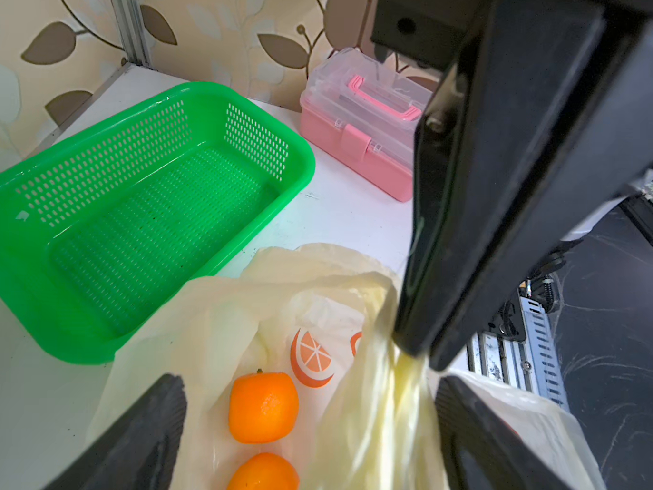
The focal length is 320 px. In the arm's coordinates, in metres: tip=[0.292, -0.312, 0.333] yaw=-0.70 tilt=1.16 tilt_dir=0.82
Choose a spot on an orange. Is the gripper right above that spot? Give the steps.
Orange: pixel (264, 403)
Spot straight below the gripper: (275, 460)
Error right in the image ≈ -0.015 m
Error up in the image ≈ 0.043 m
Image right, in the arm's axes = (cos(yaw), sin(yaw)) = (cos(-0.70), sin(-0.70)) = (0.765, -0.644)
Image up, in the arm's axes = (-sin(yaw), cos(yaw)) = (0.644, 0.765)
Move = error right * image right + error up * image up = -0.015 * (0.765, -0.644) + 0.043 * (0.644, 0.765) = (0.016, 0.043) m
Goal = tip + move = (0.292, -0.312) + (0.016, 0.043) = (0.308, -0.269) m
Distance to move = sqrt(0.016^2 + 0.043^2) = 0.046 m
Lined up (within 0.02 m)? 0.046 >= 0.02, so no
